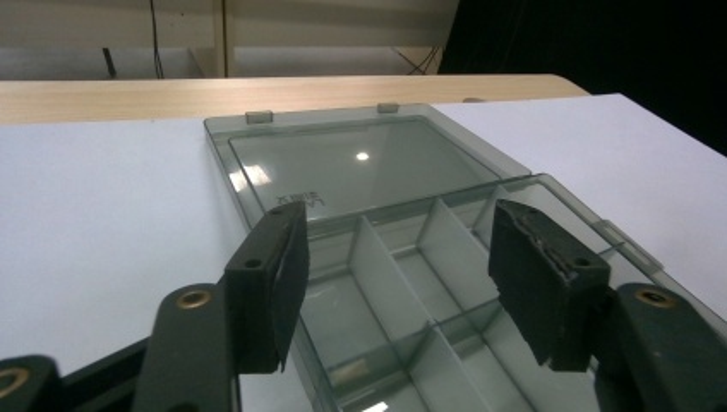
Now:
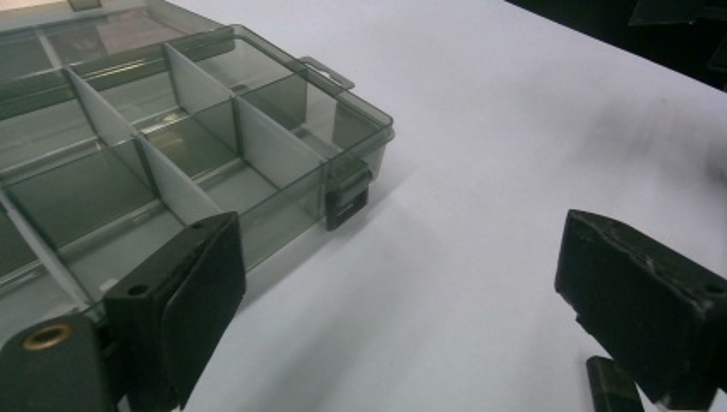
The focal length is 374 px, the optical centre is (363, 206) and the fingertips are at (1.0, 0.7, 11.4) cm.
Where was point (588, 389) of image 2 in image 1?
out of view
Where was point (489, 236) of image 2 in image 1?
out of view
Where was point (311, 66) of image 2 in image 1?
[614, 232]
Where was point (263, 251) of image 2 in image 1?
out of view
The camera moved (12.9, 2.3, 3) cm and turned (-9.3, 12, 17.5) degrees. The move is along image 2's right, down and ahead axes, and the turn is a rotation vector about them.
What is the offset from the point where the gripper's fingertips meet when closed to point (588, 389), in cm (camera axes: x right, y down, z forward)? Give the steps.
Match in image 1: out of view, so can't triangulate
Depth by eye ≈ 15.7 cm
Right of the camera ≈ 9.6 cm
Down from the camera ≈ 7.8 cm
Offset = (right, down, depth) - fingertips = (9.6, 7.8, 15.7) - (1.0, 0.7, 11.4) = (8.6, 7.1, 4.3) cm
Would closing now pinch that exact spot? no
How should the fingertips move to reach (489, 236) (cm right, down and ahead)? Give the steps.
Match in image 1: out of view, so can't triangulate
Depth by eye ≈ 20.6 cm
Right of the camera = (x - centre x) · depth / focal length = (489 - 363) · 20.6 / 374 = 6.9 cm
Down from the camera = (y - centre y) · depth / focal length = (236 - 206) · 20.6 / 374 = 1.7 cm
Offset = (right, down, depth) - fingertips = (6.9, 1.7, 20.6) - (1.0, 0.7, 11.4) = (5.9, 1.0, 9.2) cm
Would closing now pinch that exact spot? no
